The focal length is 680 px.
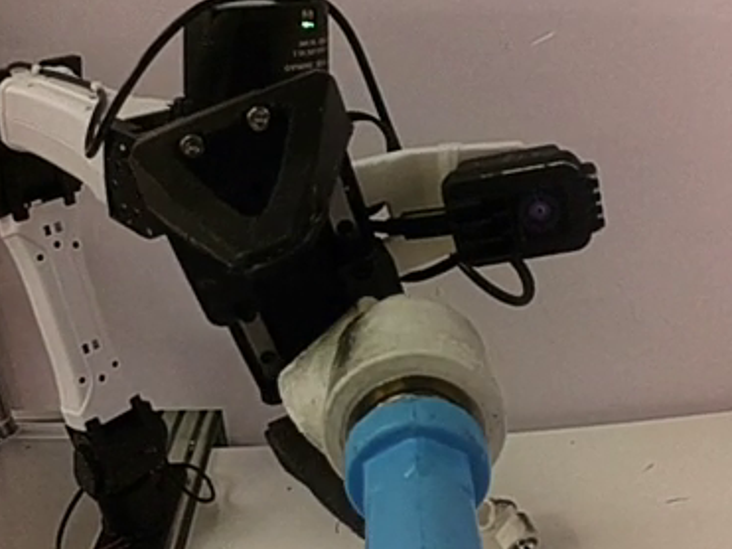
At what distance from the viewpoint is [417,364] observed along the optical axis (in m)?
0.130

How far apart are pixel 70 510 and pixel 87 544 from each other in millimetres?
57

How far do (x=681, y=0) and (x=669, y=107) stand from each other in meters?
0.119

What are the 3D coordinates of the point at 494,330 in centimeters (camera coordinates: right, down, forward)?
(14.6, 6.4, 76.4)

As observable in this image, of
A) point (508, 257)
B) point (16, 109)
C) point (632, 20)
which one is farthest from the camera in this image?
point (632, 20)

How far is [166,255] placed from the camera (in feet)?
2.423

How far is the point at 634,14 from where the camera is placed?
63.6 centimetres

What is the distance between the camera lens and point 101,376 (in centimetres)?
56.3

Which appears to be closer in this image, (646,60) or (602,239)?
(646,60)

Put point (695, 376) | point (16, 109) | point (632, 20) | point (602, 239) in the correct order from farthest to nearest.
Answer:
point (695, 376)
point (602, 239)
point (632, 20)
point (16, 109)

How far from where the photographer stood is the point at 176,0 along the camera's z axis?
63.5 cm

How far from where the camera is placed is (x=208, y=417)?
0.804 metres

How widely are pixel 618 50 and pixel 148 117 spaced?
19.44 inches

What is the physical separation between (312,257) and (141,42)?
0.516m

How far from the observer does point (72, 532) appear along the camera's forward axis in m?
0.639

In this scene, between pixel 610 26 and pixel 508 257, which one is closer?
pixel 508 257

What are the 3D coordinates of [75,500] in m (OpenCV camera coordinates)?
(-0.325, 0.242, 0.678)

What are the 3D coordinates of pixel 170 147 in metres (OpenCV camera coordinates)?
(-0.056, -0.037, 0.189)

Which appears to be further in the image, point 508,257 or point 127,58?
point 127,58

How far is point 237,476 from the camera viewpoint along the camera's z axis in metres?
0.741

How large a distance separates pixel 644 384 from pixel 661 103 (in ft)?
1.137

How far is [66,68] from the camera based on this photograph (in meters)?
0.497

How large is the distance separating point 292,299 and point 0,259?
649 millimetres
